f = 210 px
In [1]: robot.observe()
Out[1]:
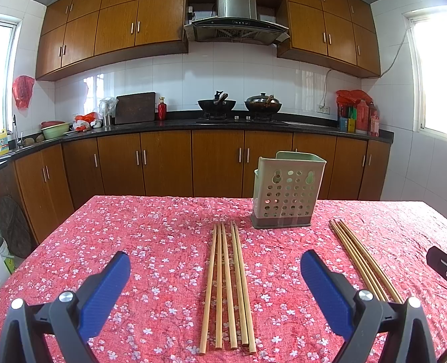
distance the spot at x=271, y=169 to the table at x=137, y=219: 29.2 centimeters
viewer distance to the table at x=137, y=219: 41.0 centimeters
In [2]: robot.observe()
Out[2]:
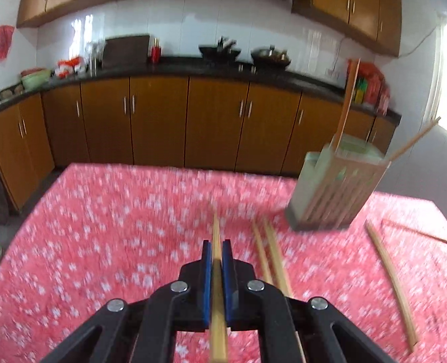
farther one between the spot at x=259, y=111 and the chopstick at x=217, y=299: the spot at x=259, y=111
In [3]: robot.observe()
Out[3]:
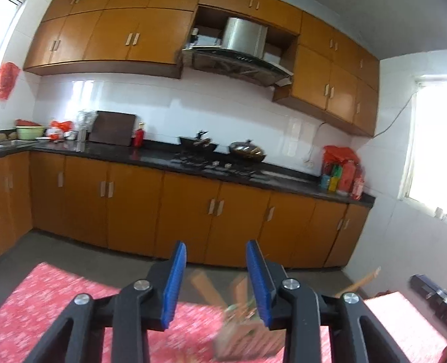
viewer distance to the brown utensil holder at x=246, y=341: 23.7 centimeters
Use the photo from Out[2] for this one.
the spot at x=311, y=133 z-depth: 143.7 centimeters
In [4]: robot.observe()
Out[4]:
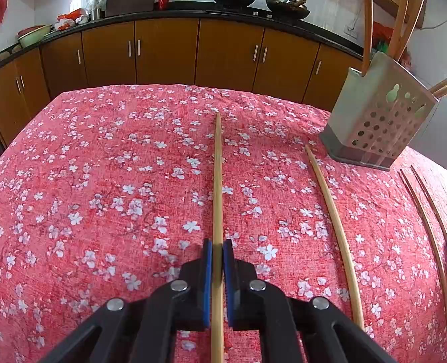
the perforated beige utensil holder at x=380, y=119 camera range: 17.3 centimeters
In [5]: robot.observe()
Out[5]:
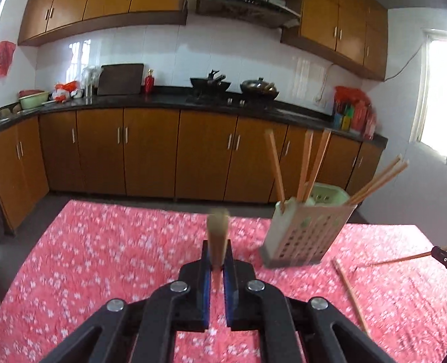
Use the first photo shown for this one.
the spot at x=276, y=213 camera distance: 38.9 centimeters
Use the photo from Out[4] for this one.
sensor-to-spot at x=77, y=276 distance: 9.5 centimeters
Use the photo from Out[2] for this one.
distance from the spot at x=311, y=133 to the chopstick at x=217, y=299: 156.9 centimeters
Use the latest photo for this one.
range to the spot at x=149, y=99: 129.0 centimeters
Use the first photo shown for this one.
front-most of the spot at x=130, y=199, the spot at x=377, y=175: the spot at x=130, y=199
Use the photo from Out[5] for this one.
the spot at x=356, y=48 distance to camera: 130.7 centimeters
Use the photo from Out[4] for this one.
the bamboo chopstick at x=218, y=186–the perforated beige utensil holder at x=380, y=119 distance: 19.8 centimeters
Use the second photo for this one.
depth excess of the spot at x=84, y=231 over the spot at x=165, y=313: 17.6 centimeters
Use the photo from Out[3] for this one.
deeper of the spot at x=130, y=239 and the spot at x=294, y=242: the spot at x=294, y=242
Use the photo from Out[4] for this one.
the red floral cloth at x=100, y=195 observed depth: 14.0 centimeters
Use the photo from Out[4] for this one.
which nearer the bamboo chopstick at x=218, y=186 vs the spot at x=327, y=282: the spot at x=327, y=282
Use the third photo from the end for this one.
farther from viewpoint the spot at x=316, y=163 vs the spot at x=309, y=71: the spot at x=316, y=163
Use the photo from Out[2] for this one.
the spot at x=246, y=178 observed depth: 39.8 centimeters
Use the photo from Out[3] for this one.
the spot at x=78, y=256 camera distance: 116.5 centimeters
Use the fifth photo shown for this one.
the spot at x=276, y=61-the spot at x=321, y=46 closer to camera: the spot at x=321, y=46
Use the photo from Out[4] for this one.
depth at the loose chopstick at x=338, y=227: 14.8 centimeters
